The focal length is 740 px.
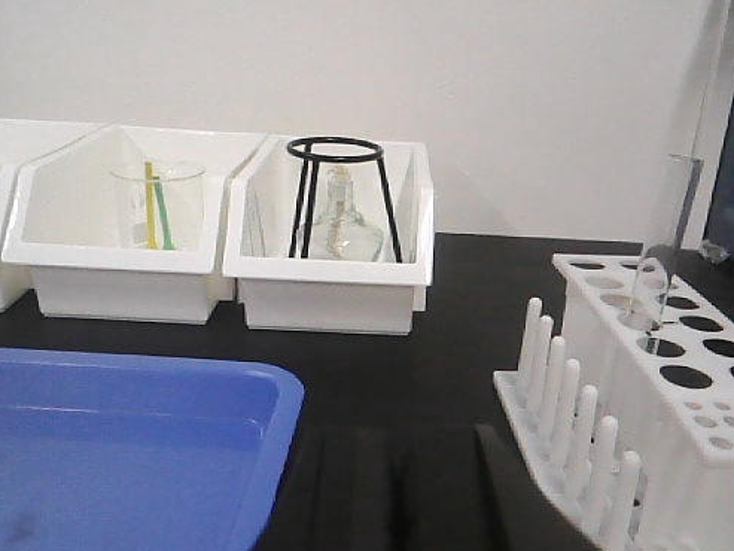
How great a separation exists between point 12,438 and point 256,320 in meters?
0.195

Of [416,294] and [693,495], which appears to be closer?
[693,495]

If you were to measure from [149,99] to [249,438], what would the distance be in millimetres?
486

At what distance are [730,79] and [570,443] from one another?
1.700 feet

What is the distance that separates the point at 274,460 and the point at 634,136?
1.909 feet

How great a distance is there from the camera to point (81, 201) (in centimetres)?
65.6

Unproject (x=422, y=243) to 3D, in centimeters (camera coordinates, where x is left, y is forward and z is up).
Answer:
(-4.1, 54.9, 2.4)

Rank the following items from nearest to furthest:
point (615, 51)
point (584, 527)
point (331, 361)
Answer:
point (584, 527) → point (331, 361) → point (615, 51)

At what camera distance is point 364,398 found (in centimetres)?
49.5

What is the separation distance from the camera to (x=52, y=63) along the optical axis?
794 millimetres

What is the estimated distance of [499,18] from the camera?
0.750 metres

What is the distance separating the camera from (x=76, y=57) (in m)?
0.790

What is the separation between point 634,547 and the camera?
1.123 ft

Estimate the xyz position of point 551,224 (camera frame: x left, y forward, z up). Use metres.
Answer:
(-0.209, 0.825, 0.058)

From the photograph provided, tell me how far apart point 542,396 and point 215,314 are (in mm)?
287

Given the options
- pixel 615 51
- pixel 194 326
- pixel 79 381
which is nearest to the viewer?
pixel 79 381

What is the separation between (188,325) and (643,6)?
543 mm

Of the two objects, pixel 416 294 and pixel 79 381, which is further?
pixel 416 294

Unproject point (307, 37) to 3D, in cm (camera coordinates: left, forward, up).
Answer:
(6.1, 76.8, 24.5)

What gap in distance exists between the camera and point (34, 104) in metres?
0.811

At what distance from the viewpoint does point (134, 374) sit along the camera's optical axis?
1.510 ft

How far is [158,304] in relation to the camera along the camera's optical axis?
582mm

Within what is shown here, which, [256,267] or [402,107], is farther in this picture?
[402,107]
